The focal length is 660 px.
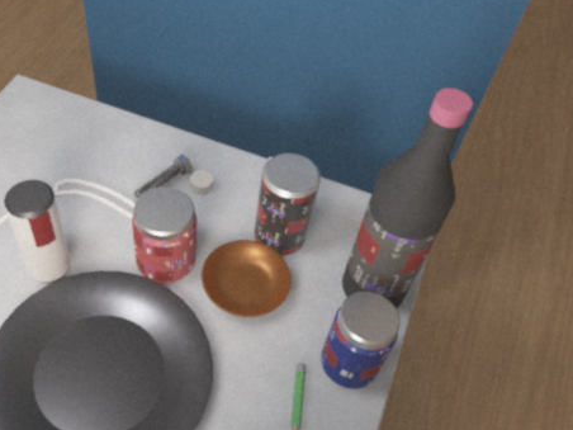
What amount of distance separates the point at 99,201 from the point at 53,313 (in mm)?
176

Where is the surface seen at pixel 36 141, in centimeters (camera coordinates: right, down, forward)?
(-35.0, -10.3, 89.5)

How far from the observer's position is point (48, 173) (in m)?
0.864

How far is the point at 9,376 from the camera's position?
0.678 meters

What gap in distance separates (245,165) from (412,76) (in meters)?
0.295

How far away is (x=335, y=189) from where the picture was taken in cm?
90.6

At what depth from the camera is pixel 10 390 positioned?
2.199ft

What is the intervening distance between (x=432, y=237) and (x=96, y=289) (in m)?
0.375

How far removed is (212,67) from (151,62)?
4.80 inches

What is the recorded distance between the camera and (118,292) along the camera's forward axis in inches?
29.75

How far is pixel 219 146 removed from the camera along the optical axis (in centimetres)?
92.9

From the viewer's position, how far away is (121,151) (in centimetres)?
90.2

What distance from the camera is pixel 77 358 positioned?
0.709 meters

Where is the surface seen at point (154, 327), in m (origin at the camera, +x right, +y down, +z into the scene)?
(-0.149, 0.128, 0.741)

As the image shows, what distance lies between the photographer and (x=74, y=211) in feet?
2.727

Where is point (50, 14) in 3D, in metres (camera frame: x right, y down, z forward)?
(-0.749, -0.639, 2.031)
